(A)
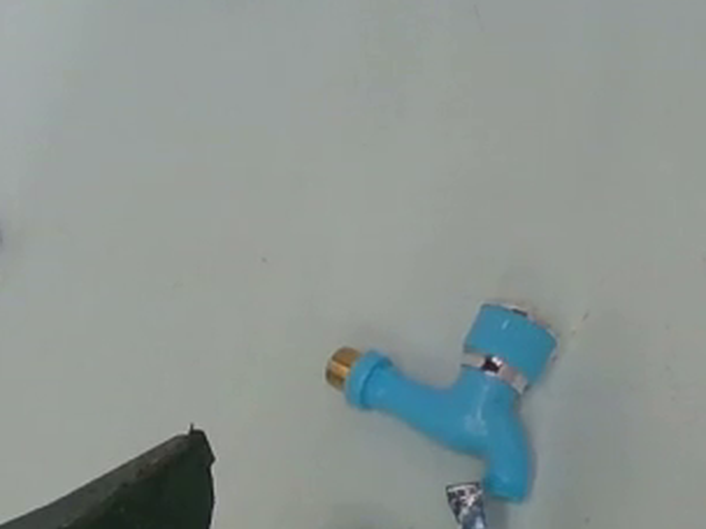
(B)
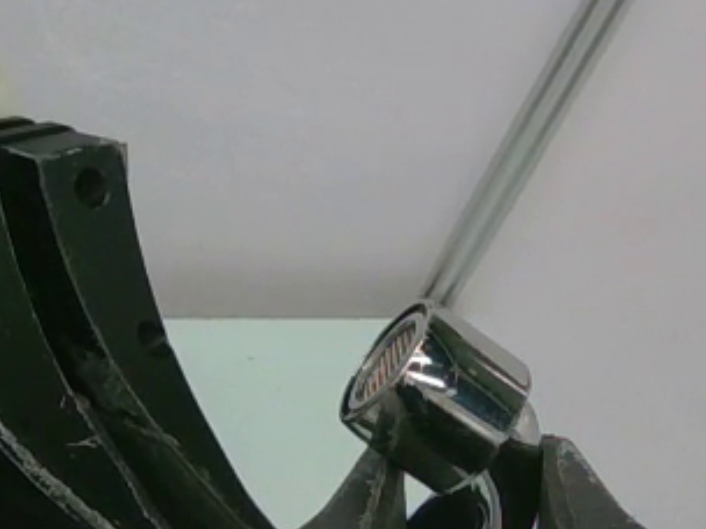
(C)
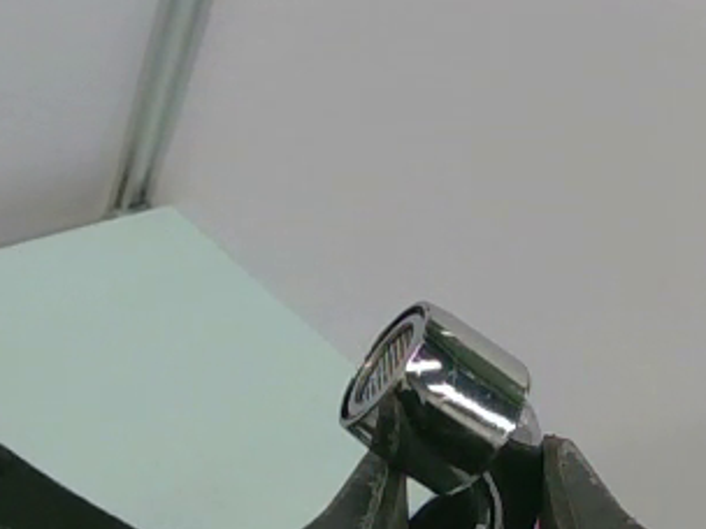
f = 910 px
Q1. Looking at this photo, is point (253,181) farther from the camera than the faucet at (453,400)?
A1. yes

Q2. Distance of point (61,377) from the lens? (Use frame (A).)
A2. That's 19.3 inches.

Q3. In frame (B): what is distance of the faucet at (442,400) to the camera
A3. Somewhere near 4.7 inches.

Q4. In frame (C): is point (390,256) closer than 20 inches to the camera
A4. no

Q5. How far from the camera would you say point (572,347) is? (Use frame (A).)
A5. Maybe 16.3 inches.

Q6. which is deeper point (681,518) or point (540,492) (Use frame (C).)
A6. My answer is point (681,518).

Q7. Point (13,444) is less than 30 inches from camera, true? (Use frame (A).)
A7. yes

